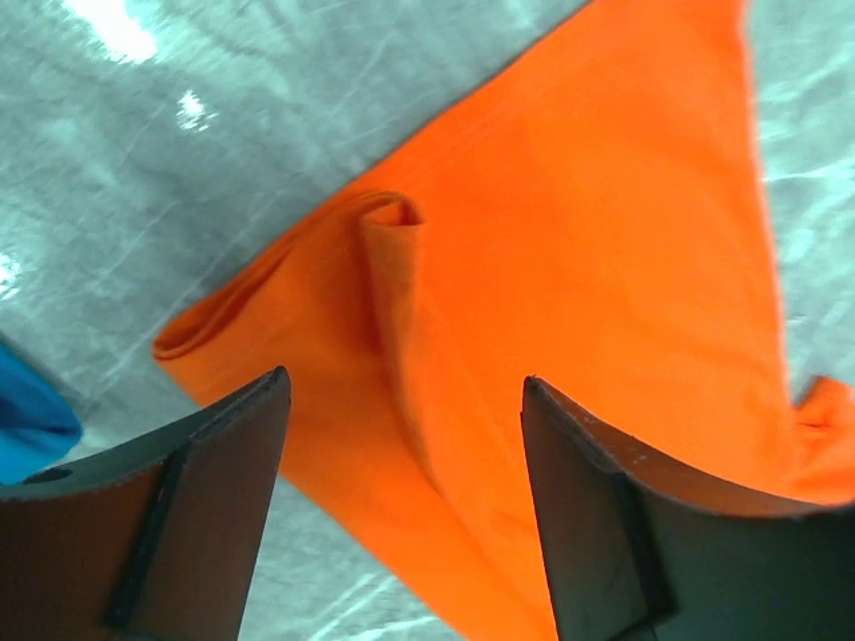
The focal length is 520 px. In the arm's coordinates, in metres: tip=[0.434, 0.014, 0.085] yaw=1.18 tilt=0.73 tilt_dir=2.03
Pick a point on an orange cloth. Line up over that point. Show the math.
Orange cloth: at (561, 241)
Going straight down, the gripper lands at: (325, 318)
Gap right in the image ≈ 0.116 m
Gap up in the image ≈ 0.021 m
Image right, in the arm's axes = (cos(yaw), sin(yaw)) = (cos(1.18), sin(1.18)) = (0.381, 0.925)
Image up, in the arm's axes = (-sin(yaw), cos(yaw)) = (-0.925, 0.381)
Move = gap right × image right + gap up × image up = 0.116 × (0.381, 0.925) + 0.021 × (-0.925, 0.381) = (0.025, 0.115) m
Goal = tip + move = (0.434, 0.014) + (0.025, 0.115) = (0.459, 0.129) m
Length of the move = √(0.025² + 0.115²) = 0.118 m
Lined up to begin with (within 0.02 m)? 0.118 ≥ 0.02, so no
